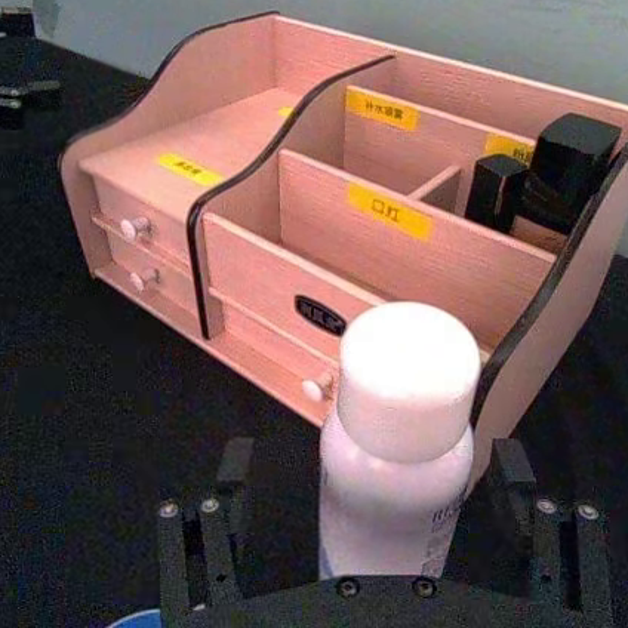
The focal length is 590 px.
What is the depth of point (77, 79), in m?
0.685
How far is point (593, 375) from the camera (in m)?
0.337
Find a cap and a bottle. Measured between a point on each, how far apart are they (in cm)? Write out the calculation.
Cap: at (411, 360), depth ~ 14.0 cm
Bottle: at (397, 443), depth ~ 14.3 cm
Offset in the image plane ~ 2.1 cm
Depth offset = 14.3 - 14.0 = 0.3 cm
Straight-line distance = sqrt(offset in the image plane**2 + depth offset**2) = sqrt(2.1**2 + 0.3**2) = 2.1 cm
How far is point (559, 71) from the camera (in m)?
0.413
